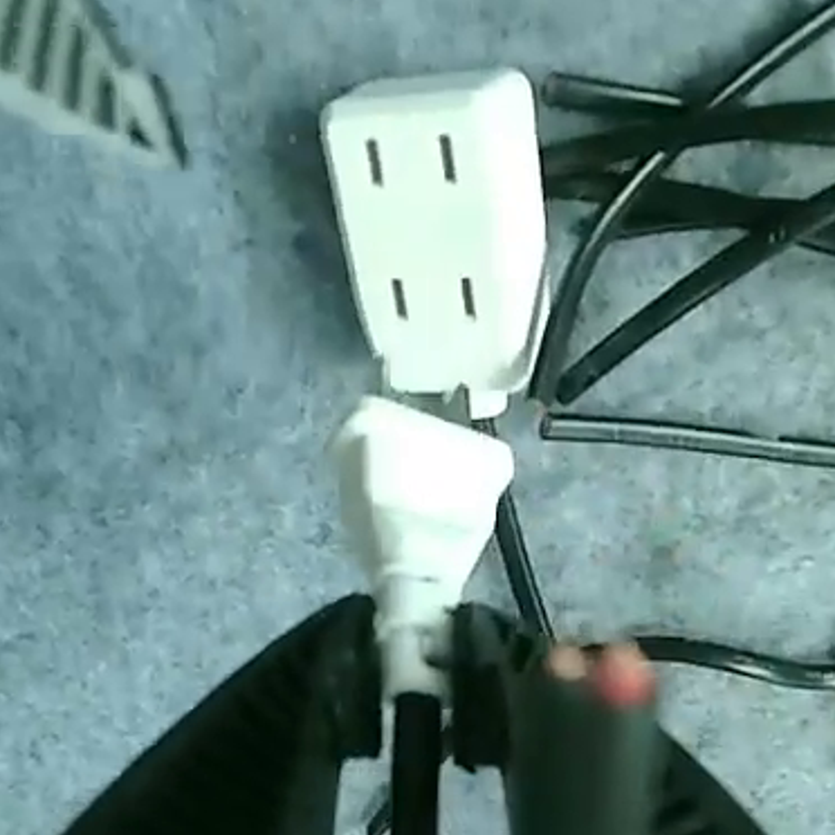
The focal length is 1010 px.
**Question:** How long does the outlet block measure from end to end in inches? A rough figure will do.
**Answer:** 2 inches

**Question:** Tell me if the outlet block would slide into a 3 inches opening without touching the sides.
**Answer:** yes

**Question:** Please report the distance between the lens and the outlet block. Measure in inches. A rough figure will do.
**Answer:** 6 inches

**Question:** Need depth of the held plug from the camera. Measure in inches. A rough figure will do.
**Answer:** 5 inches

